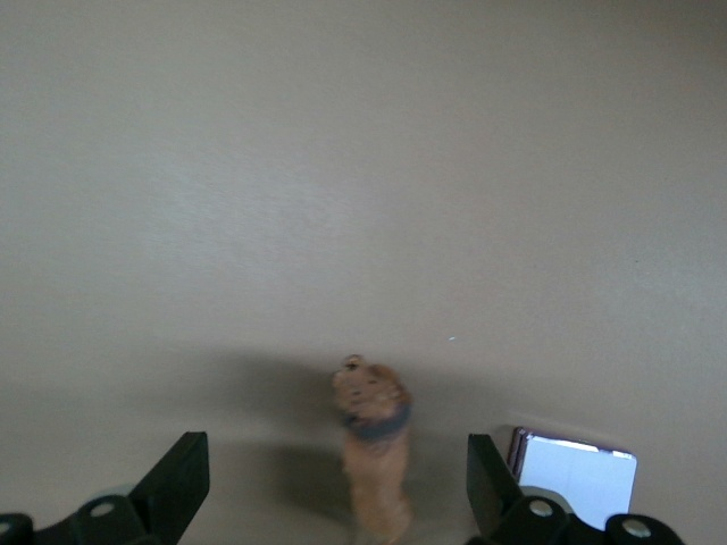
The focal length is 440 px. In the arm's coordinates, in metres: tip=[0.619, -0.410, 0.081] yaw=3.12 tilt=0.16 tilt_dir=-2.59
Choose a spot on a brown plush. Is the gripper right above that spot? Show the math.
Brown plush: at (372, 396)
Going straight down, the gripper lands at: (328, 386)
Offset right in the image ~ 0.015 m
Offset up in the image ~ 0.011 m (as if seen from straight overhead; perspective puts the point's pixel below the landing spot)
Image right, in the arm's axes = (cos(yaw), sin(yaw)) = (cos(3.12), sin(3.12)) = (-1.000, 0.022)
Image up, in the arm's axes = (-sin(yaw), cos(yaw)) = (-0.022, -1.000)
Move = offset right * image right + offset up * image up = 0.015 * (-1.000, 0.022) + 0.011 * (-0.022, -1.000) = (-0.015, -0.011) m
New position = tip + move = (0.619, -0.410) + (-0.015, -0.011) = (0.604, -0.421) m
Length of the move = sqrt((-0.015)**2 + (-0.011)**2) = 0.019 m
Lined up (within 0.02 m)? 0.019 < 0.02, so yes
